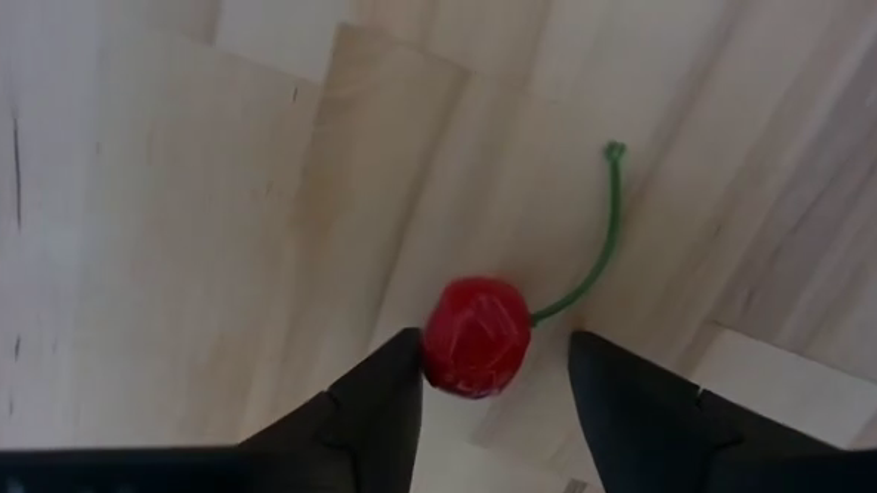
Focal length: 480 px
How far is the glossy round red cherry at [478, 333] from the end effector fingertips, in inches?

Looks like 0.9 in.

